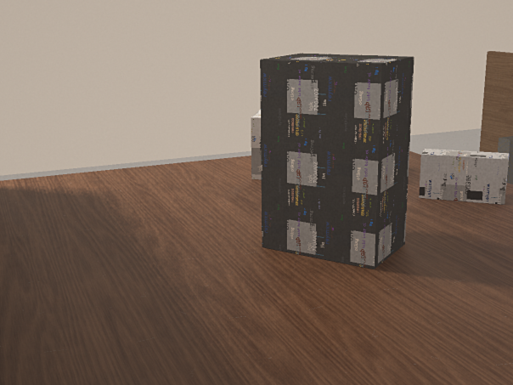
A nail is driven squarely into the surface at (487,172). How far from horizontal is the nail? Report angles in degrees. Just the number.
0

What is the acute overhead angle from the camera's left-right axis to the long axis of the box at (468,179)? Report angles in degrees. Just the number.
20

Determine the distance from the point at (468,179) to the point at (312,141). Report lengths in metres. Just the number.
0.373

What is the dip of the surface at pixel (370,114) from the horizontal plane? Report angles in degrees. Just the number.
90

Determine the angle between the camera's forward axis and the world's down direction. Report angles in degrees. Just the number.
75

